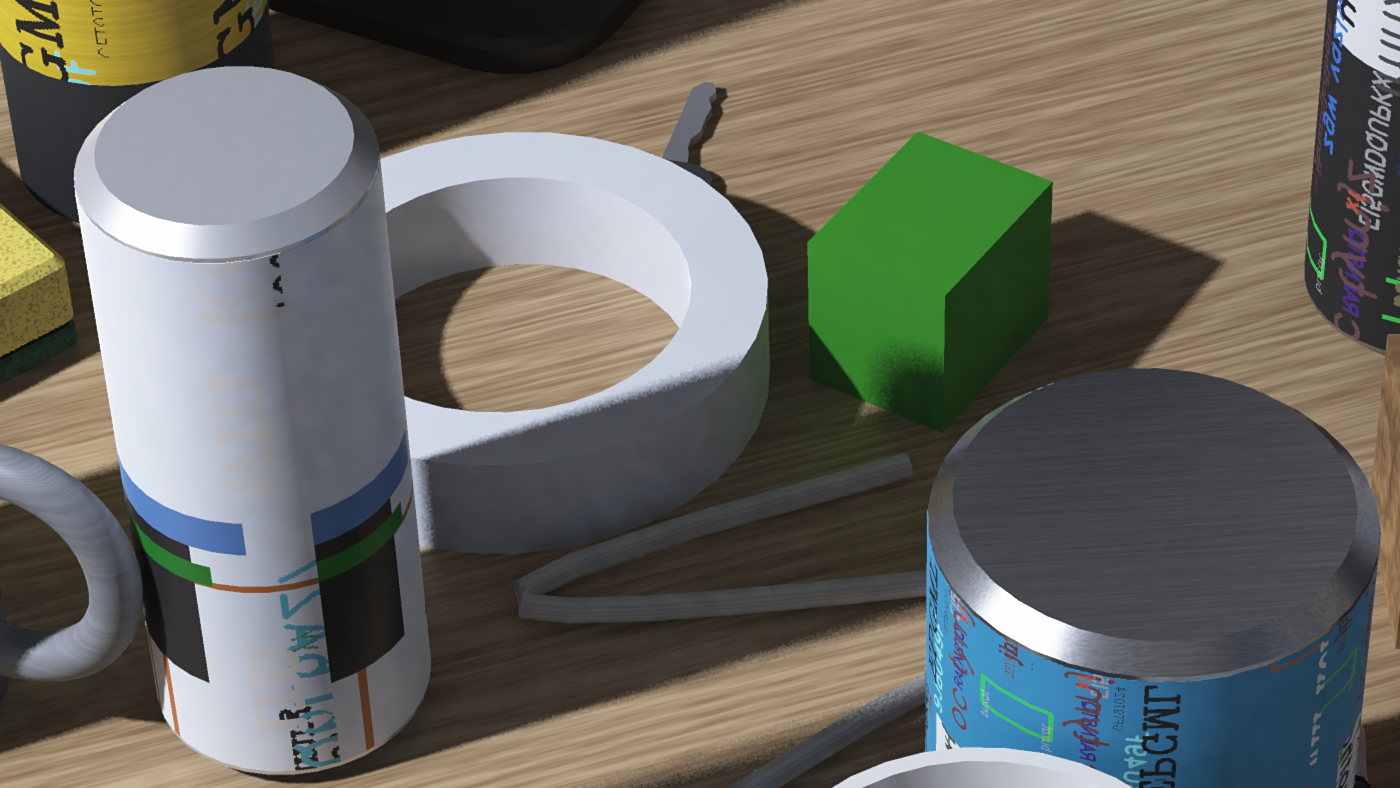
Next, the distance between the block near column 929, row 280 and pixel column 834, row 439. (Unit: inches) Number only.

1.7

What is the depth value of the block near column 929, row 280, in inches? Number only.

33.0

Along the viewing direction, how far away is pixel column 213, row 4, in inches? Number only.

34.9

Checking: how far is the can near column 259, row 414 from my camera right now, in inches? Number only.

28.5

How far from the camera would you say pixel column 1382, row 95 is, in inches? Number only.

32.5

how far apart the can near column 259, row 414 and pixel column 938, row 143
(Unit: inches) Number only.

7.9

